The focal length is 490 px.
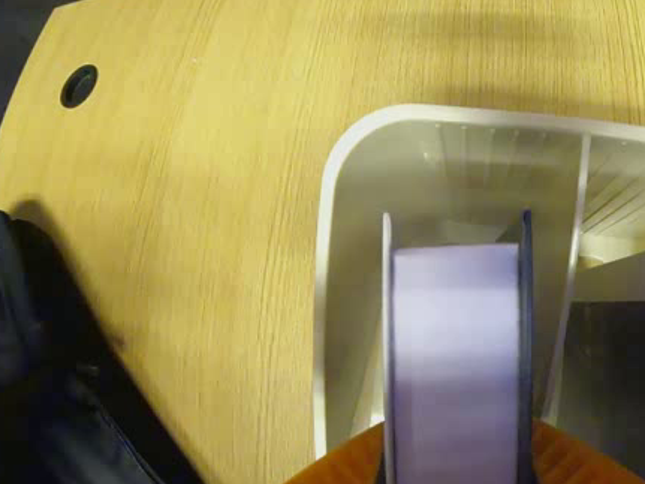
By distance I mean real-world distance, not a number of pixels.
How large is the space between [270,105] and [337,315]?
25.6cm

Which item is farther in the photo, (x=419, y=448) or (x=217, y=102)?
(x=217, y=102)

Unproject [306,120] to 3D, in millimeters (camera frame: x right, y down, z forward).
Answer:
(-15, -105, 359)

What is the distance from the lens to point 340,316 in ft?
0.578

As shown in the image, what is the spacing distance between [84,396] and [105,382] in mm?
24

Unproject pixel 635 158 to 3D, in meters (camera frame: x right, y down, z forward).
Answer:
(0.104, -0.032, 0.134)

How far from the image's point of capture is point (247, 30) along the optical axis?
397 millimetres

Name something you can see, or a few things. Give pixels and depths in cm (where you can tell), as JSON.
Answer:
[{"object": "counter", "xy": [196, 123], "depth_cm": 39.5}, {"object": "schoolbag", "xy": [2, 378]}, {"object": "book", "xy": [452, 421], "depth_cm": 11.0}]

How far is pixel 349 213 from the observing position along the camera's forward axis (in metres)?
0.169

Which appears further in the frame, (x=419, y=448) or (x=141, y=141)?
(x=141, y=141)

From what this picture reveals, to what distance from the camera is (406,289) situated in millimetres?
121

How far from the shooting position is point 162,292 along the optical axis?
1.246 ft

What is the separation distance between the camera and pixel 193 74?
1.338 ft

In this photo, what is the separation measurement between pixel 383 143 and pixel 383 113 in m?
0.014

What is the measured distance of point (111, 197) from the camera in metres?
0.416

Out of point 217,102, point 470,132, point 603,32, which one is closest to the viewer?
point 470,132

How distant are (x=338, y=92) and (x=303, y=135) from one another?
0.156 ft

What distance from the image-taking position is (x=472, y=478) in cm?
10.4
